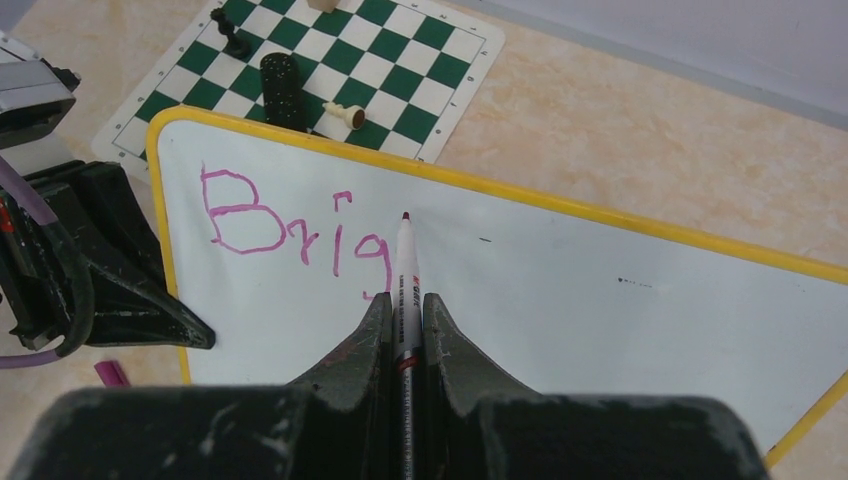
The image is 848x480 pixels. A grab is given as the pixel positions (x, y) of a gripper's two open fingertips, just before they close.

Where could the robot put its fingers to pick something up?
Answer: [[336, 139], [365, 99]]

